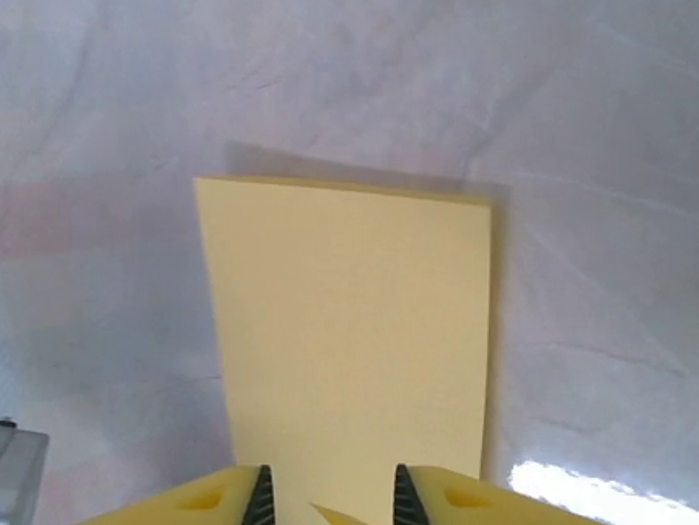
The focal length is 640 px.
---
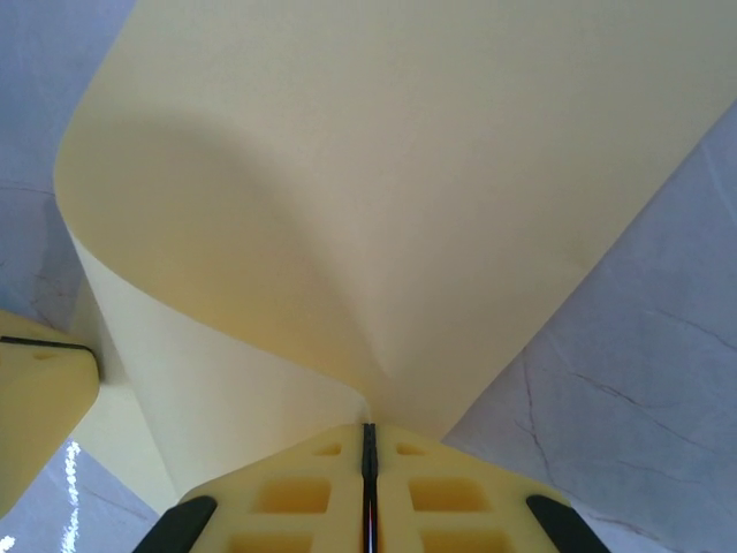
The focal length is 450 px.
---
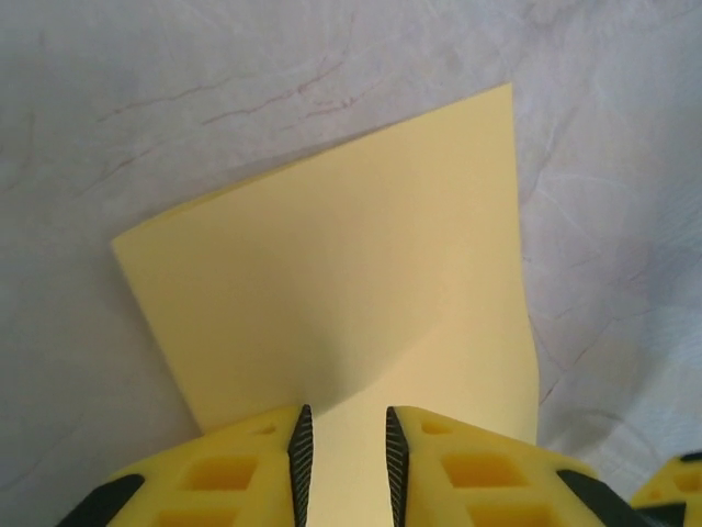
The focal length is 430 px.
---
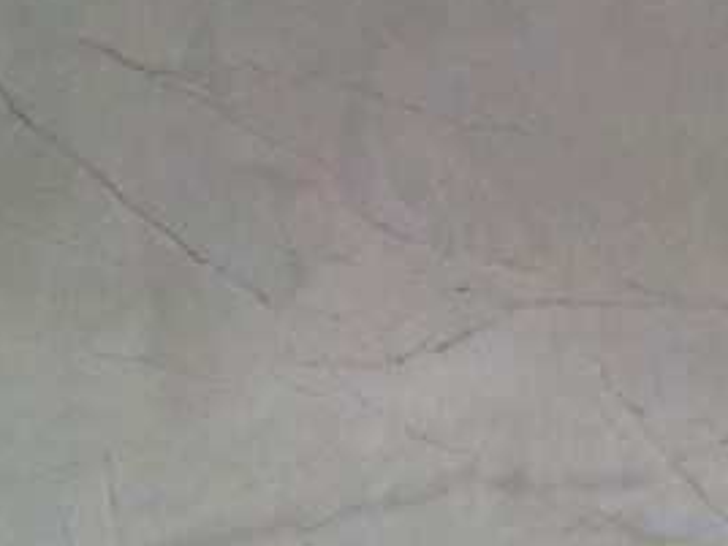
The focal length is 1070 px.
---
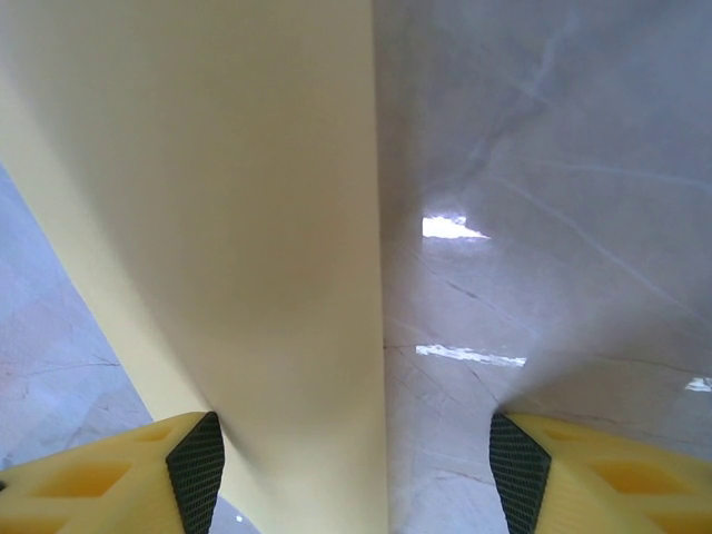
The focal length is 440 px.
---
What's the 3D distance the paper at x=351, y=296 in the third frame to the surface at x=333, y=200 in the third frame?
Estimated: 2.2 cm.
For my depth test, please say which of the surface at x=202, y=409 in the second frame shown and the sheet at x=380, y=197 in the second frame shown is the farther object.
It would be the surface at x=202, y=409 in the second frame shown.
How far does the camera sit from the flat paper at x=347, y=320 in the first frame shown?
That's 17.2 cm.
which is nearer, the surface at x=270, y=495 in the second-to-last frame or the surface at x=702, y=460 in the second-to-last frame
The surface at x=270, y=495 in the second-to-last frame.
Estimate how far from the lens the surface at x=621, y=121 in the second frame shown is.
About 6.9 cm from the camera.
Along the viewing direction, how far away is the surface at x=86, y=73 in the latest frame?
Approximately 7.1 cm.
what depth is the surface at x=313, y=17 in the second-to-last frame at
Somewhere near 19.3 cm.
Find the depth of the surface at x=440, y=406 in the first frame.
15.3 cm from the camera.
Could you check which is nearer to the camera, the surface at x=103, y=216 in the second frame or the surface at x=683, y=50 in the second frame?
The surface at x=683, y=50 in the second frame is in front.
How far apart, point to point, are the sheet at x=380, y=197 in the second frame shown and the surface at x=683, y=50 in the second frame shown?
Close to 5.0 cm.
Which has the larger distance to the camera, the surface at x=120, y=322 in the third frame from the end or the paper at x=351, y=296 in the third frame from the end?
I think the paper at x=351, y=296 in the third frame from the end.
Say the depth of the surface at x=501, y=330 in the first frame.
13.7 cm.
